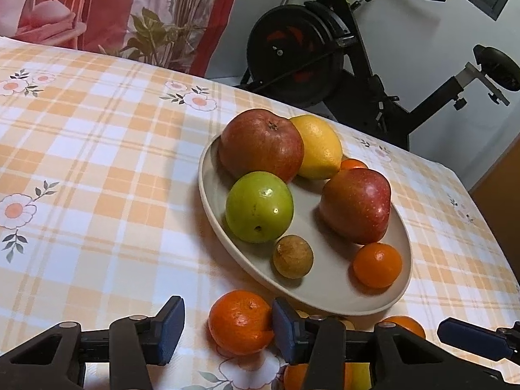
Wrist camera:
**Question:** Between the tangerine and the exercise bike, what's closest to the camera?
**Answer:** The tangerine

**Question:** Confirm or deny: the green apple is wider than 0.09 m.
**Answer:** No

**Question:** Kindly provide the distance between the green apple at column 258, row 206 and the lemon at column 319, row 147.
**Answer:** Approx. 0.103 m

**Question:** Of the grey plate and the lemon, which sits deeper in the scene?
**Answer:** The lemon

